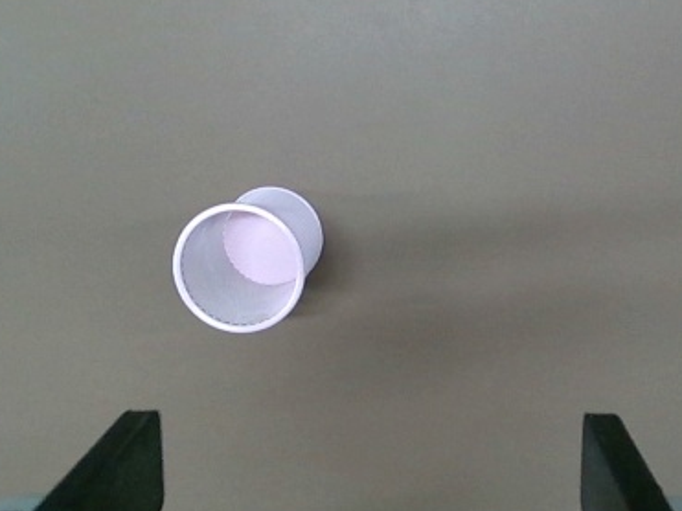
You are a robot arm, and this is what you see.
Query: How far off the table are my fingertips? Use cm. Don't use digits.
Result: Forty centimetres.
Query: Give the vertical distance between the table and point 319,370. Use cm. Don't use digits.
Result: Zero centimetres.
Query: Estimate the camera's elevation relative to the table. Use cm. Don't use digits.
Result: Fifty-five centimetres.
